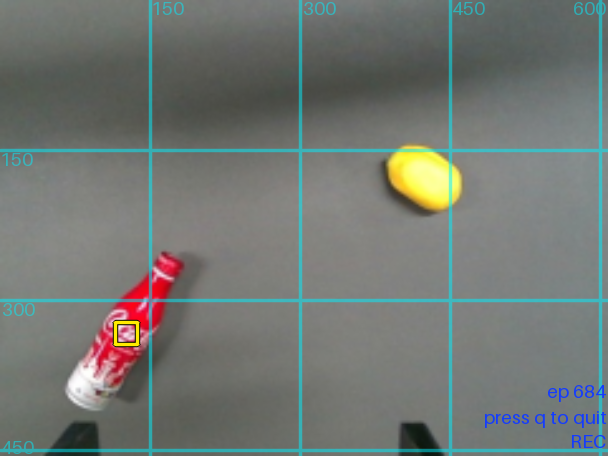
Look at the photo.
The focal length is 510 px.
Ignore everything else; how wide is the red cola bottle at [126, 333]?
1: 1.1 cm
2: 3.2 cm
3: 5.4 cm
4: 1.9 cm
3
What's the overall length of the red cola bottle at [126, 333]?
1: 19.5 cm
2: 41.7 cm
1
